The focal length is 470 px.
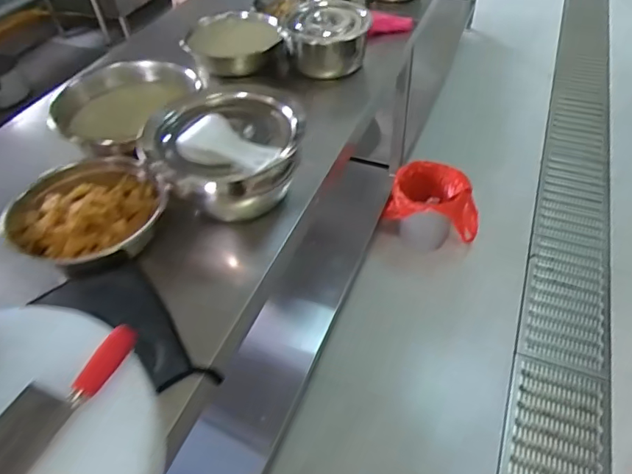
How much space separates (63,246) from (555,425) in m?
1.382

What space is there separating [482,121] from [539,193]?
1.816ft

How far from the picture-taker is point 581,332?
1559 mm

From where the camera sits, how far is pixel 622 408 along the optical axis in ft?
4.682

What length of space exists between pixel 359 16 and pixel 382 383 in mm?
972

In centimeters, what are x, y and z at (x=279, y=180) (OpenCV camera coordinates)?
(-6.6, -10.3, 87.6)

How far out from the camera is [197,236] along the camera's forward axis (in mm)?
959

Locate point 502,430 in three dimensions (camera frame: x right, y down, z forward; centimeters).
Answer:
(55.0, 56.8, 136.1)

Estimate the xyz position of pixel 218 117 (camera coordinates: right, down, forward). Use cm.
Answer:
(-17.9, -22.0, 88.8)

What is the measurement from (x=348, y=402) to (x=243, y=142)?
712 mm

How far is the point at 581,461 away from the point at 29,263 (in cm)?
145.2

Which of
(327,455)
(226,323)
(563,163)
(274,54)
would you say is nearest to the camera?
(226,323)

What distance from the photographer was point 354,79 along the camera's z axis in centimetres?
131.2

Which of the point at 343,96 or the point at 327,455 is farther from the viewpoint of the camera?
the point at 343,96

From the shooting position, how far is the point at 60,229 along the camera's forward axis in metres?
0.813

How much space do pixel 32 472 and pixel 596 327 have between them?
163.2cm

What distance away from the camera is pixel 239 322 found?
2.581 feet

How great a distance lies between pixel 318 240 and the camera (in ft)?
4.357

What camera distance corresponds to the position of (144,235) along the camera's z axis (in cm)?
85.8

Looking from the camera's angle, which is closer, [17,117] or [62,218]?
[62,218]

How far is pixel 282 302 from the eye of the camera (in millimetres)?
1265

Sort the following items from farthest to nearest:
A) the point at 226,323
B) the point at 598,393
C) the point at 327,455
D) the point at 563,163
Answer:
the point at 563,163 > the point at 598,393 > the point at 327,455 > the point at 226,323

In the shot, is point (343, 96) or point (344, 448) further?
point (343, 96)
